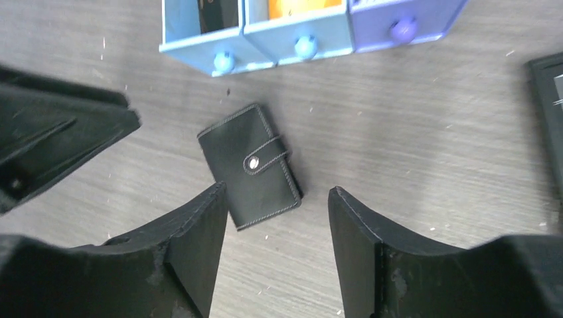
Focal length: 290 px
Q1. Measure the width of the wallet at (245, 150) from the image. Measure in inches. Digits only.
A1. 3.0

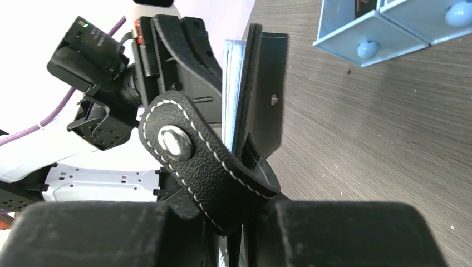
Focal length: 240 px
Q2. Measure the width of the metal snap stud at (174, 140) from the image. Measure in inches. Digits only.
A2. 0.4

